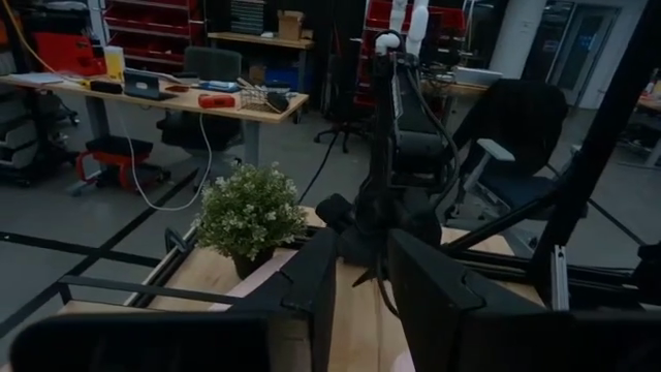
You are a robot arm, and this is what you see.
line length the spot at x=427, y=288 to the plant at pixel x=248, y=215 (m)	0.49
3D distance between the spot at x=268, y=235 and the spot at x=583, y=58 (m)	5.92
camera depth of the plant at pixel x=248, y=215 (m)	0.54
range to the spot at x=583, y=58 (m)	4.74
the spot at x=360, y=121 / the spot at x=342, y=138 distance (m)	0.35
d_depth(the spot at x=342, y=138, the spot at x=427, y=288) (m)	4.28
viewer distance to the spot at x=587, y=268 (m)	0.75
